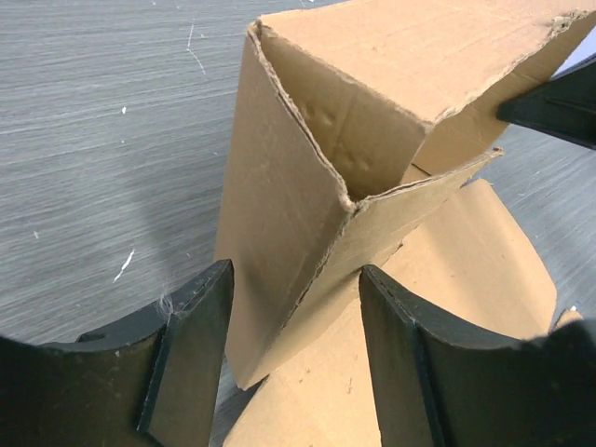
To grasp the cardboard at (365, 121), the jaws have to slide right.
